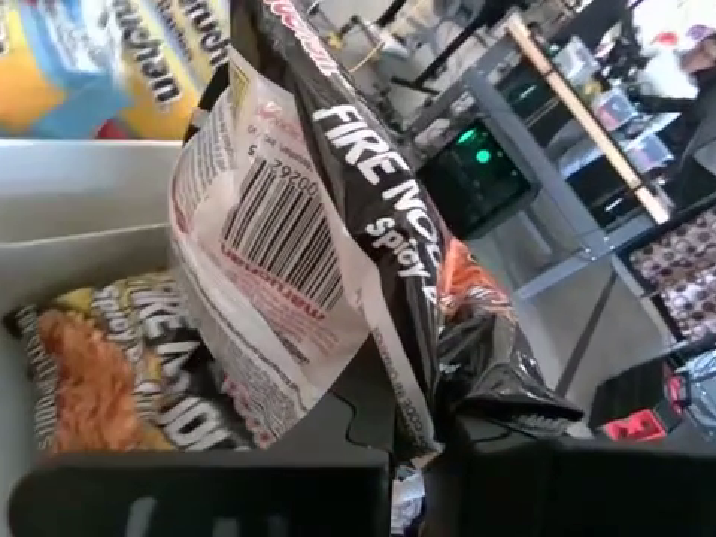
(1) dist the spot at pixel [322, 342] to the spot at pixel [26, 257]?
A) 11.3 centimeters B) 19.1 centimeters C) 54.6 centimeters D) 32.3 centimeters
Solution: A
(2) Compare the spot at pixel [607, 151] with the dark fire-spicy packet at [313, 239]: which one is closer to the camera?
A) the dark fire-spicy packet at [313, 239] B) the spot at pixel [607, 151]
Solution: A
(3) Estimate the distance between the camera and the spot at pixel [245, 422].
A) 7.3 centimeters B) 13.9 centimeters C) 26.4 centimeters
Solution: B
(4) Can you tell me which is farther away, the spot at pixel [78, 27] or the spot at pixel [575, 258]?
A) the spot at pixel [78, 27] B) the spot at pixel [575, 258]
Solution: B
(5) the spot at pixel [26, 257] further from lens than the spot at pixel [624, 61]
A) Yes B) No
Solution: B
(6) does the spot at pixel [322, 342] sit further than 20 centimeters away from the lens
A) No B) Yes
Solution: A
